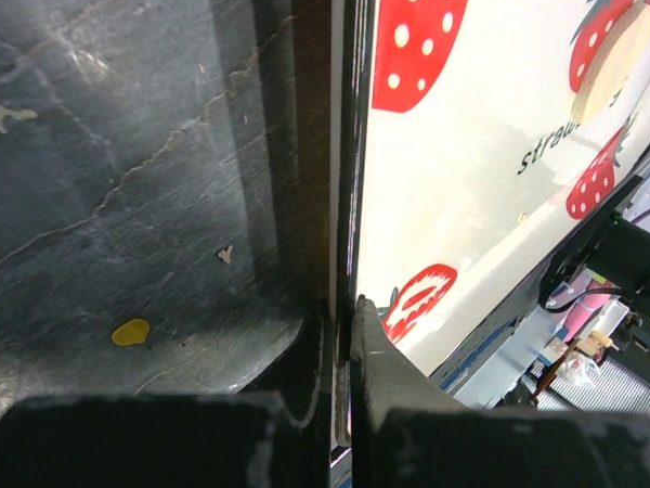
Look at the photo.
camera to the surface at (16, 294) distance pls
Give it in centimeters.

7.6

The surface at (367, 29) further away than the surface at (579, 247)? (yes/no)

no

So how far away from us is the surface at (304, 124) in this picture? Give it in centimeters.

9.9

